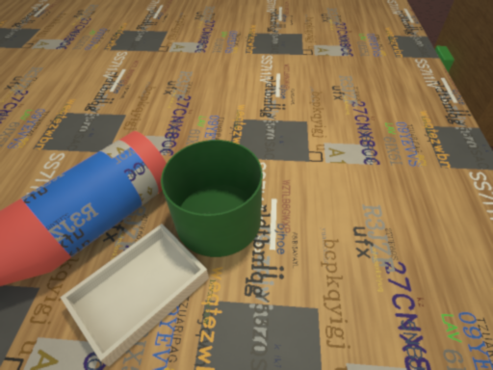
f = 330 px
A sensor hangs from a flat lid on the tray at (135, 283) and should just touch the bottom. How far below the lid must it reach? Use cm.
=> 1.2 cm
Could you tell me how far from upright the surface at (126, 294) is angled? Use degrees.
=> 90 deg
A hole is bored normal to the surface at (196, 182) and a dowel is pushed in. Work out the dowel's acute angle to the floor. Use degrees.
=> 0 deg
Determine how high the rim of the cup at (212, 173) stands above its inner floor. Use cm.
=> 5.3 cm
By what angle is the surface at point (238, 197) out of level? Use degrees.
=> 0 deg
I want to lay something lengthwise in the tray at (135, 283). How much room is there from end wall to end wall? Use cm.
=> 7.7 cm
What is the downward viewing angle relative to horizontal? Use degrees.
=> 50 deg
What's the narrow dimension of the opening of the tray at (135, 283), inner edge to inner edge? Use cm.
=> 4.9 cm
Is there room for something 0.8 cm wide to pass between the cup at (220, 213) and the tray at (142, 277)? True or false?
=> False
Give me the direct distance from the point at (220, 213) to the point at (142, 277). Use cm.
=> 8.3 cm
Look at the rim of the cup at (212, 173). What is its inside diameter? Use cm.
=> 7.0 cm
